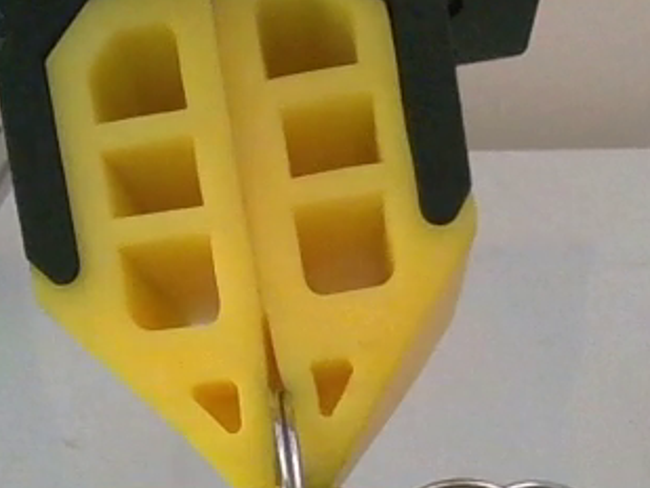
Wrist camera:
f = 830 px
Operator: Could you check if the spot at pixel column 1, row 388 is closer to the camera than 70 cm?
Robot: Yep.
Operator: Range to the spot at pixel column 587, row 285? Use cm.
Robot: ~47.4 cm.
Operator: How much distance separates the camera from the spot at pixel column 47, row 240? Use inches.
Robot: ~3.6 in.
